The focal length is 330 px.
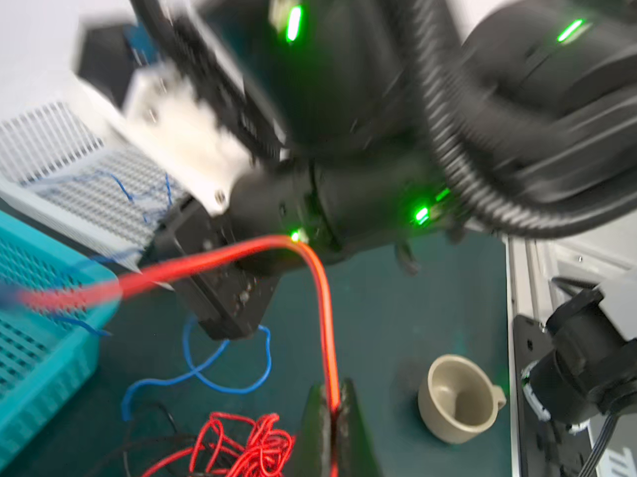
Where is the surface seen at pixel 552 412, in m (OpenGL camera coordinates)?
(0.243, -0.167, -0.353)

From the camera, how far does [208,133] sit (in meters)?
0.160

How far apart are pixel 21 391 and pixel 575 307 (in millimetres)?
437

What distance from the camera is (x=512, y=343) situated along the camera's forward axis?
43.3cm

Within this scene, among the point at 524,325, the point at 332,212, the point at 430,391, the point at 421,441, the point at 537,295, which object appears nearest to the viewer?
the point at 332,212

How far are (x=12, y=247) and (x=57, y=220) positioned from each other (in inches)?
1.77

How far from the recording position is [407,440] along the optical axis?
34.4cm

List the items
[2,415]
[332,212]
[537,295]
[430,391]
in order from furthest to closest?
[537,295]
[430,391]
[2,415]
[332,212]

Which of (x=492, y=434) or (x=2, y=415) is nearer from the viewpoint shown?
(x=2, y=415)

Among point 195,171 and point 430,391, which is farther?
point 430,391

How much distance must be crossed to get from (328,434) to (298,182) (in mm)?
93

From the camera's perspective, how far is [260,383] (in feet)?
1.185

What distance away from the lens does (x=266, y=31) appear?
8.4 cm

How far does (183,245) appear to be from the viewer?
0.471 feet

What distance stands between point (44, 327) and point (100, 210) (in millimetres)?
171

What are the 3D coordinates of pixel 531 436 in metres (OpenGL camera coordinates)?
(0.221, -0.191, -0.355)

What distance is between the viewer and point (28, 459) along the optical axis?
29.8 cm

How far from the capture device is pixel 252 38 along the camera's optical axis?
0.284 ft

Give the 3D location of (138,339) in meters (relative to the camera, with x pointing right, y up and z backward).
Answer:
(-0.193, -0.100, -0.375)

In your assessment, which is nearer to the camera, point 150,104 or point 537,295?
point 150,104

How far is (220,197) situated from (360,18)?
10.4cm

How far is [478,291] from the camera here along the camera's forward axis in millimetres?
485

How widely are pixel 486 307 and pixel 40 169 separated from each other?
25.97 inches
